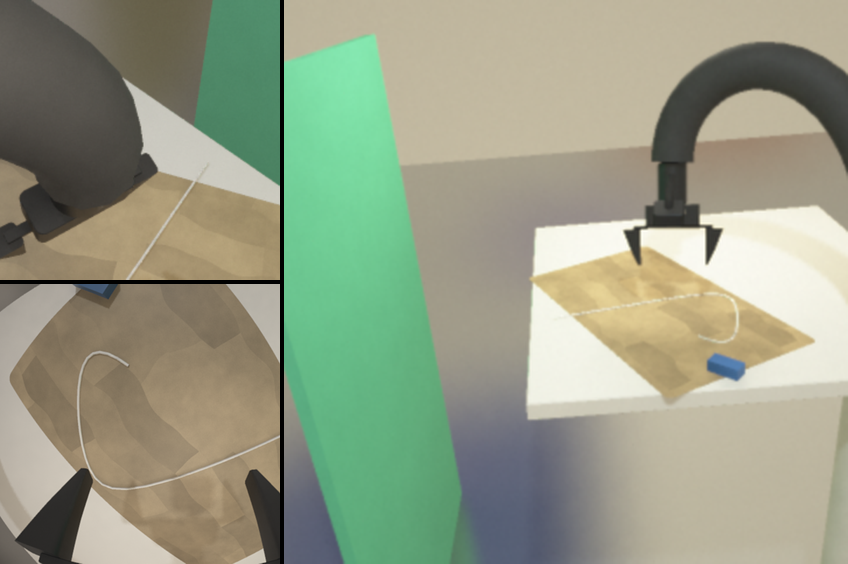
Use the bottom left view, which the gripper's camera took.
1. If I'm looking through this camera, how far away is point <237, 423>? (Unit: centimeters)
approximately 19.4 centimeters
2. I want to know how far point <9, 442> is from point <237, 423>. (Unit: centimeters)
approximately 32.9 centimeters
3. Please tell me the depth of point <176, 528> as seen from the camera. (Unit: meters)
approximately 0.252 meters
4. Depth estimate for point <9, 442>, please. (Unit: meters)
approximately 0.260 meters
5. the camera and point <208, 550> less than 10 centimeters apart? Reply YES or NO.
NO
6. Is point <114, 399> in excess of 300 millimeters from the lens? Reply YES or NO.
NO
